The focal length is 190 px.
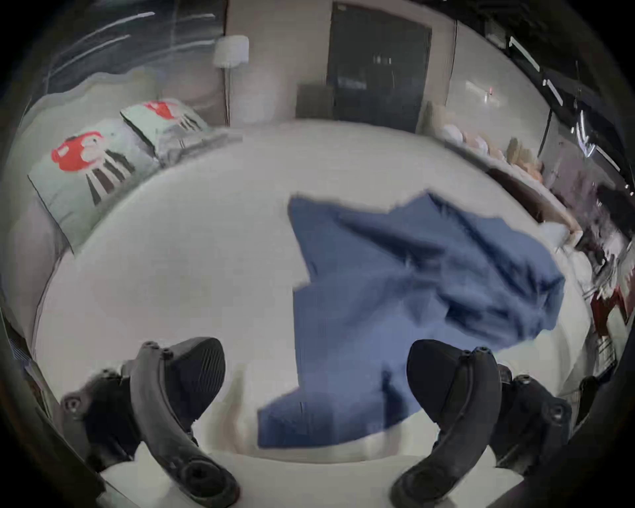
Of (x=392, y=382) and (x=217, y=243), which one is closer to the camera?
(x=392, y=382)

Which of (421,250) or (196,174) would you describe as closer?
(421,250)

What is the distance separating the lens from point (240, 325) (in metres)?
0.15

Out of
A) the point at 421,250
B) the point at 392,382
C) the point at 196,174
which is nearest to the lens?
the point at 392,382

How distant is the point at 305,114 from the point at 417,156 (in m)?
1.46

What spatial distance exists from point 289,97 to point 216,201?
2503 millimetres

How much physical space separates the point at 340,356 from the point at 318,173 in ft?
1.16

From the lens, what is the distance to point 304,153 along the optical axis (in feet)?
1.57

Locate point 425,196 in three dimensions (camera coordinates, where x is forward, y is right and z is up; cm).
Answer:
(32.8, 21.7, 11.4)

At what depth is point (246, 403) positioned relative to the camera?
0.349 feet

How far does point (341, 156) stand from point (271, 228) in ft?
1.15

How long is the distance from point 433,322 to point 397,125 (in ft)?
10.19

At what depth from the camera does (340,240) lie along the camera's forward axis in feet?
0.75

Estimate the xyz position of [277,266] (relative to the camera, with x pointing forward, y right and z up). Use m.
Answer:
(0.202, -0.044, -0.014)

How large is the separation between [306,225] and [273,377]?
187mm

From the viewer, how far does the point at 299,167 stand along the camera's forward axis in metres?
0.40

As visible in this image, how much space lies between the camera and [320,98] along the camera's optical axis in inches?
56.41

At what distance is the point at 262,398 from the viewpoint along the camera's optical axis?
11.2 centimetres

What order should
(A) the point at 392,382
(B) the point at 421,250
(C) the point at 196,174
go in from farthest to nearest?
(C) the point at 196,174 → (B) the point at 421,250 → (A) the point at 392,382

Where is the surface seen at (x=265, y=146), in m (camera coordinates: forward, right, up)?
(0.531, -0.169, 0.348)

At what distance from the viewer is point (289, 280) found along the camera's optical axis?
19.1 centimetres

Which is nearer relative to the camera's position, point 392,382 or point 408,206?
point 392,382

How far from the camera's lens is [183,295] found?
167 mm
